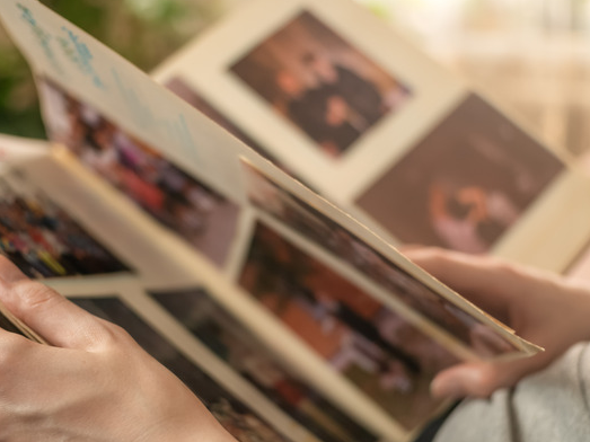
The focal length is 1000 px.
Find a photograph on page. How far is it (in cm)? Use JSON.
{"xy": [7, 214], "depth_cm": 45.8}
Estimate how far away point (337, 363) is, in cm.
53.4
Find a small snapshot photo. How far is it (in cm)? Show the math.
Location: (375, 268)
Edge pixels: (244, 169), (496, 354)
Apparent size = sqrt((496 - 244)^2 + (354 - 169)^2) = 313 px
Physical size: about 13.7 cm
Distance = focal length * physical size / apparent size = 1000 * 13.7 / 313 = 43.8 cm
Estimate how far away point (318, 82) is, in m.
0.595
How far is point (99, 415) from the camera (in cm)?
36.6
